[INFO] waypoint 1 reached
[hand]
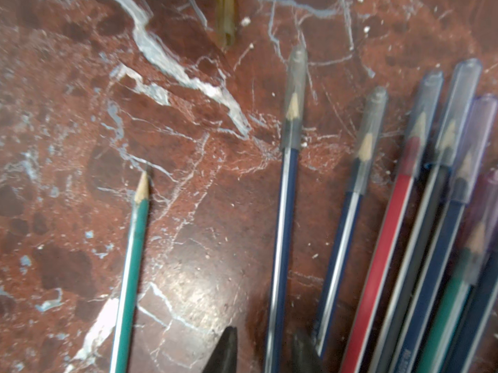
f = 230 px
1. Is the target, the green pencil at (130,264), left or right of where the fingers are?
left
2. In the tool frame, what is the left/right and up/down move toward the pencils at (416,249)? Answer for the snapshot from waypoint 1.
right 65 mm, then up 27 mm
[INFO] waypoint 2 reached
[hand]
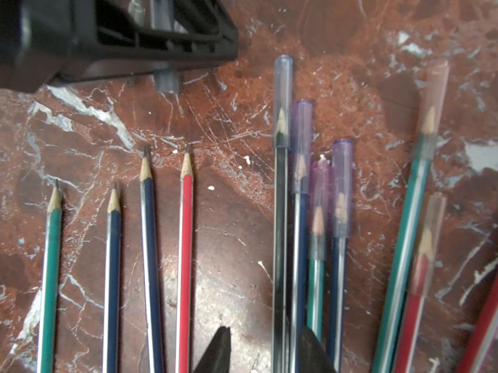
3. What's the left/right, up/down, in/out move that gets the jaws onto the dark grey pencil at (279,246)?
right 8 mm, then up 15 mm, then forward 37 mm
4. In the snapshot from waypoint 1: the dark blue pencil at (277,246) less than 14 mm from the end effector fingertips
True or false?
false
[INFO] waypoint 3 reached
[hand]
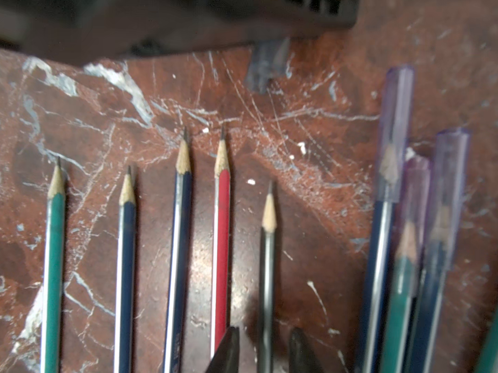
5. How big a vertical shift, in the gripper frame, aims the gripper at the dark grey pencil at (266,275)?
up 17 mm
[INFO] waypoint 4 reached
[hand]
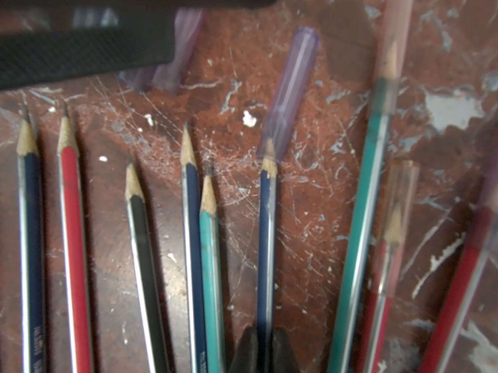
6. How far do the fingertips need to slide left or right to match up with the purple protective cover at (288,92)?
right 9 mm
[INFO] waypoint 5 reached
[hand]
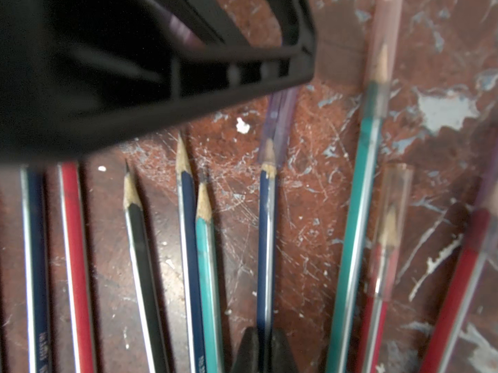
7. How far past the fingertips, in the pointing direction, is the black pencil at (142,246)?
roughly 17 mm
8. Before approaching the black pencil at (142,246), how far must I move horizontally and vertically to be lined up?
left 51 mm, then up 29 mm
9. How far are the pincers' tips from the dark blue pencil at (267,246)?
roughly 35 mm
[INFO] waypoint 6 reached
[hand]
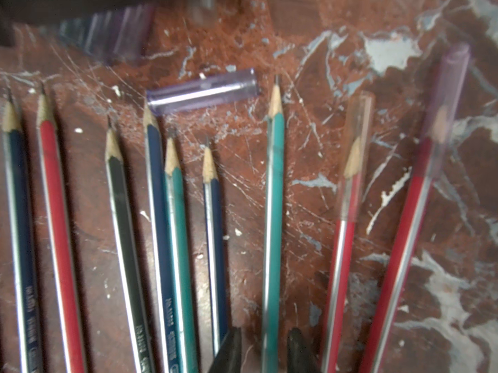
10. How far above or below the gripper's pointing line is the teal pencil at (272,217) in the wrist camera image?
up 39 mm
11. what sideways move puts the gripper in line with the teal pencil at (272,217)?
right 3 mm
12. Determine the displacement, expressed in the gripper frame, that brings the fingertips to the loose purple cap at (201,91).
left 26 mm, then up 84 mm, then forward 42 mm
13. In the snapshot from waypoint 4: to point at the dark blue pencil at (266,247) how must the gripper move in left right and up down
right 1 mm, then up 32 mm
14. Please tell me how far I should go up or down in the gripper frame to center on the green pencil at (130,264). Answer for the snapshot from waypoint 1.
up 13 mm
